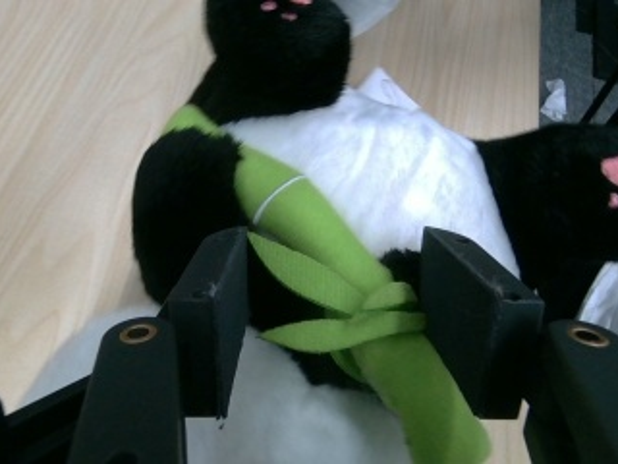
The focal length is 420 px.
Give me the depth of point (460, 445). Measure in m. Approximately 0.092m.
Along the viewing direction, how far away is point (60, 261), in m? About 0.206m.
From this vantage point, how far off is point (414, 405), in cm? 9.5cm from the camera.
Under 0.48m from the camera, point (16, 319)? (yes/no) Yes
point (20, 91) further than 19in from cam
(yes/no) No
